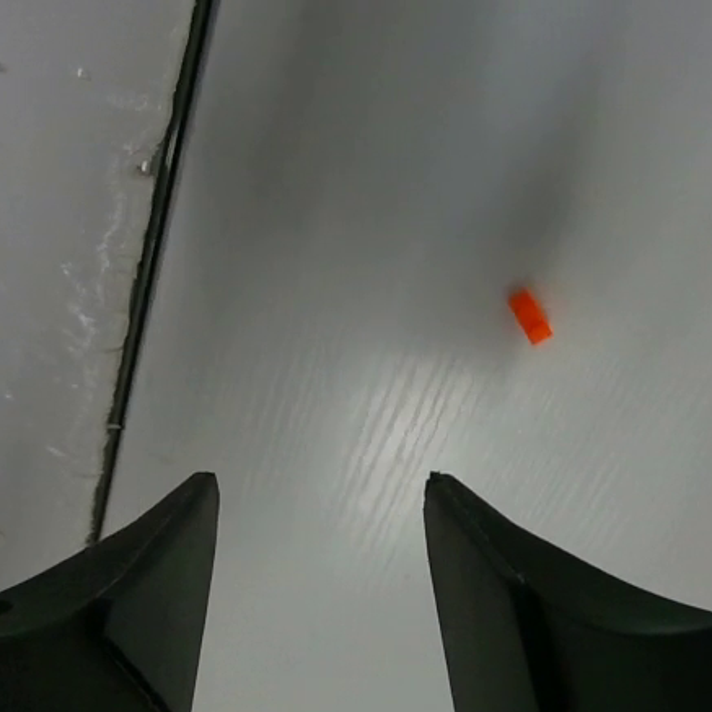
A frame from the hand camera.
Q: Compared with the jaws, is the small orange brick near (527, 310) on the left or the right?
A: Right
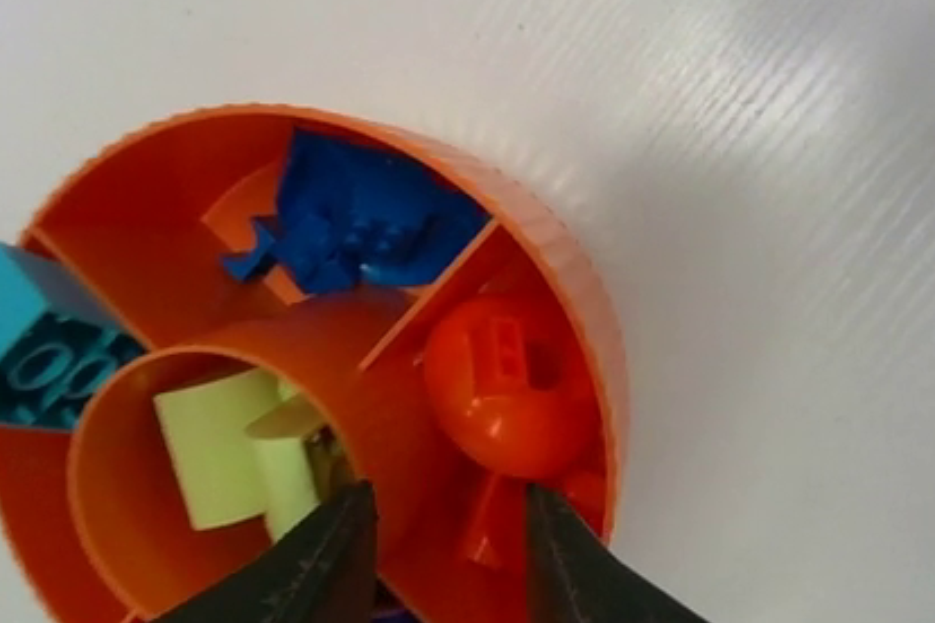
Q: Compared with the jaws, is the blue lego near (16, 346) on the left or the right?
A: Left
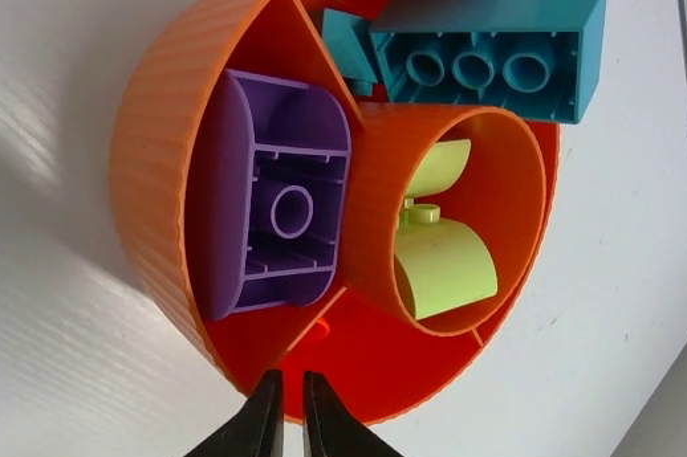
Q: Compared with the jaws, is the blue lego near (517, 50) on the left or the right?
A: Right
